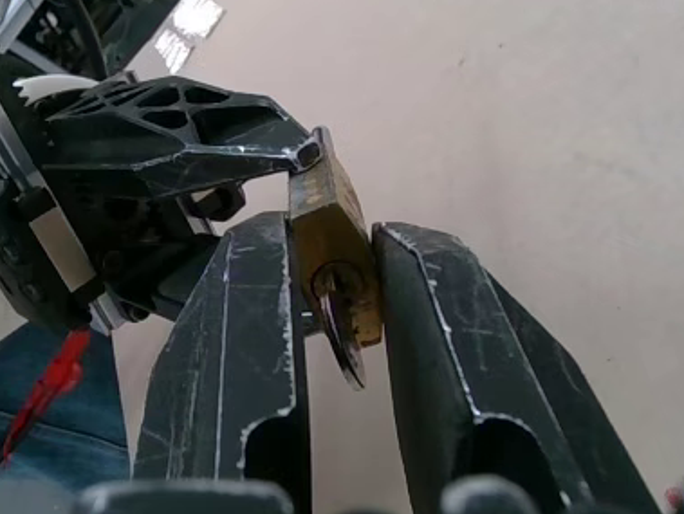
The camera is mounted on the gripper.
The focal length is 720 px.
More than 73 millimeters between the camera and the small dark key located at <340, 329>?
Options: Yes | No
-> Yes
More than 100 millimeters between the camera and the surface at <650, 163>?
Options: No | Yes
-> Yes
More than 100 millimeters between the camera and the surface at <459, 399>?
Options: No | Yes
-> No
